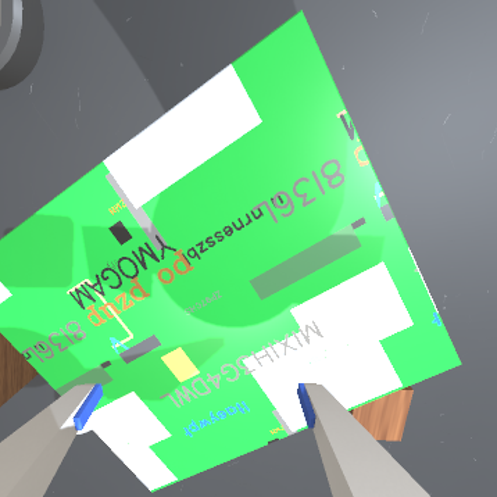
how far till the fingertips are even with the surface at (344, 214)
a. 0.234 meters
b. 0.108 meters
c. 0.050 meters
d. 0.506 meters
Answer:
c.
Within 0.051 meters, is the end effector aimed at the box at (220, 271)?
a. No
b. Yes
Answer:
b.
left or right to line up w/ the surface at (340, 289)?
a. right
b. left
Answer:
a.
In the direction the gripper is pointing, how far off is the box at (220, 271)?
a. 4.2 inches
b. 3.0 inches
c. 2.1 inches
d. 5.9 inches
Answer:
c.
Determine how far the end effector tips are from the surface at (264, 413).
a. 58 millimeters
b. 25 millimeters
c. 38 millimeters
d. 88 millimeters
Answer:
d.
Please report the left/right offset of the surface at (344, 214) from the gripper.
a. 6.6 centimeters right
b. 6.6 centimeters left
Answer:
a.
